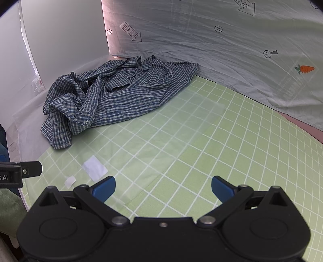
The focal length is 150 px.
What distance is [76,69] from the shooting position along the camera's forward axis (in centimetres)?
60.2

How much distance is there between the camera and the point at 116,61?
617 millimetres

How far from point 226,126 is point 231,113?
67 millimetres

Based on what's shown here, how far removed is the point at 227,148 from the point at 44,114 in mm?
593

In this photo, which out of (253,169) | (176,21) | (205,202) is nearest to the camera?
(205,202)

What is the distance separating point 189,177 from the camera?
31.4 cm

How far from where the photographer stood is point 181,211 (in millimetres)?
268

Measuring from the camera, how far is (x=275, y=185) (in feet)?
0.945

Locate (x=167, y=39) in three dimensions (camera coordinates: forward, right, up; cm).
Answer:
(58.4, 1.5, 46.7)

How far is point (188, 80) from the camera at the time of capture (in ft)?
1.753

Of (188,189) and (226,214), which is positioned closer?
(226,214)

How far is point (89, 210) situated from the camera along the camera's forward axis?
0.063 meters

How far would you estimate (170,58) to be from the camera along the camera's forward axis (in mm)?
618

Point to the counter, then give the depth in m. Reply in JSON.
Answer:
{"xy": [232, 145], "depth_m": 0.366}

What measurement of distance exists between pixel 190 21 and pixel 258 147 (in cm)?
54.3

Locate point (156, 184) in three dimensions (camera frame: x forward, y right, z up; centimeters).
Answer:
(30.5, -1.8, -9.3)

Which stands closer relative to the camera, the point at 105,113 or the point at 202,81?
the point at 105,113

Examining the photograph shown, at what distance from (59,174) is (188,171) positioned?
322 millimetres
